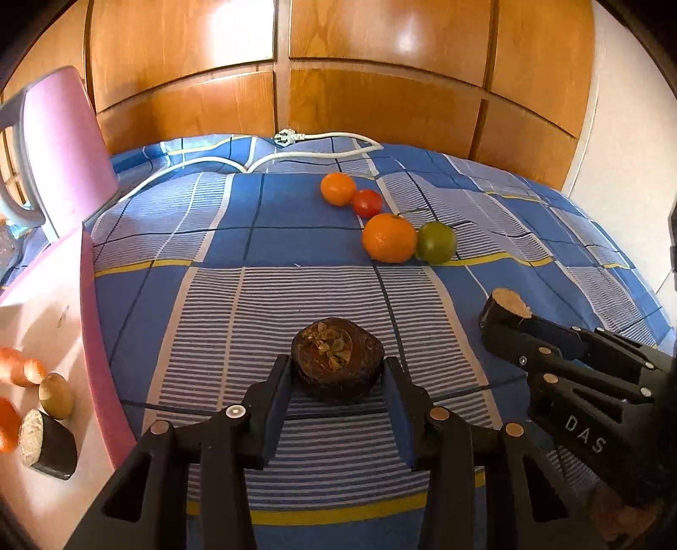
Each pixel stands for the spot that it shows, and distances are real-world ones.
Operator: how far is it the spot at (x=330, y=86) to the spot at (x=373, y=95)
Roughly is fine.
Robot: about 8 cm
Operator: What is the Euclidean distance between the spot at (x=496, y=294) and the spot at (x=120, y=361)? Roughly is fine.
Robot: about 23 cm
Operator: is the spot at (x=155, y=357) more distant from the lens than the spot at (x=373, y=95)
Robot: no
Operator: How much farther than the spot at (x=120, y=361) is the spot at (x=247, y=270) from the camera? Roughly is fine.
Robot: about 6 cm
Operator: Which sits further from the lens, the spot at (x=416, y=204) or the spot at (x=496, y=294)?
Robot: the spot at (x=416, y=204)
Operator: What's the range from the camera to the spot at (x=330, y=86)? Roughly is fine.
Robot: about 32 cm
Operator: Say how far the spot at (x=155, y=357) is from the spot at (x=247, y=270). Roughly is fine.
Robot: about 8 cm
